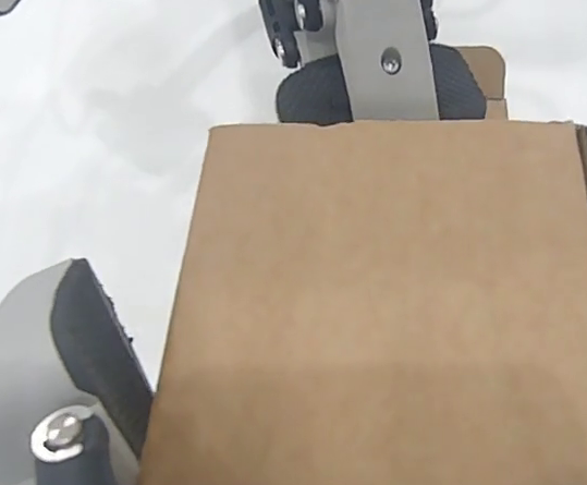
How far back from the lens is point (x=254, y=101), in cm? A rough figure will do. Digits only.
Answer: 24
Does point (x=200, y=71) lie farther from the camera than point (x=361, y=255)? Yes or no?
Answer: yes
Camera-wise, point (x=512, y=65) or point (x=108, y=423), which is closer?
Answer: point (x=108, y=423)
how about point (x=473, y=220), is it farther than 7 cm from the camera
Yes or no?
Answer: yes
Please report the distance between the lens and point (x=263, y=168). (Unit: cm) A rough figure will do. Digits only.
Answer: 12
